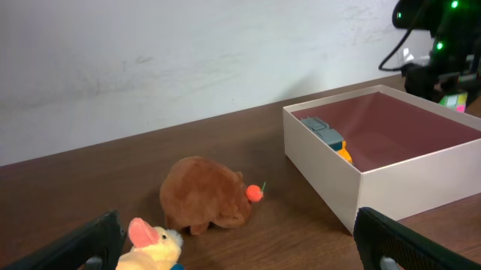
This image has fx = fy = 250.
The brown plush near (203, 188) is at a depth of 283 mm.
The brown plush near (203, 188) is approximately 104 mm in width.
